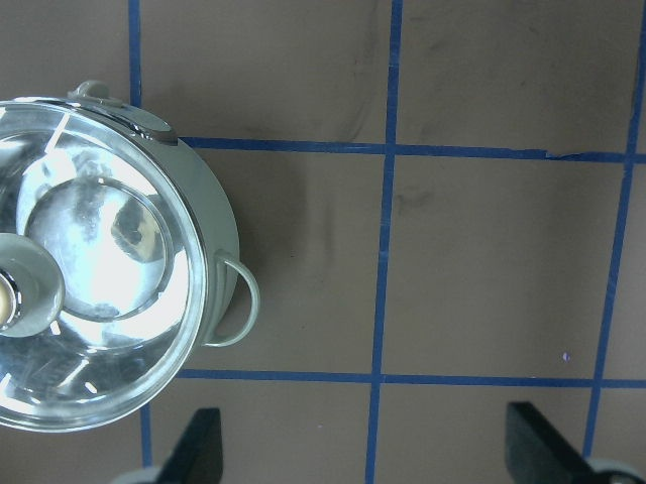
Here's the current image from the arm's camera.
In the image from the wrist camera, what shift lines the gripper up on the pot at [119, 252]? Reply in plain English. The horizontal and vertical correction to target the pot at [119, 252] is 19.1 centimetres left and 2.6 centimetres up.
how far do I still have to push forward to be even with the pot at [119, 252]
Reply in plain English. Along the gripper's pointing direction, the pot at [119, 252] lies ahead of the fingertips by 24.8 centimetres.
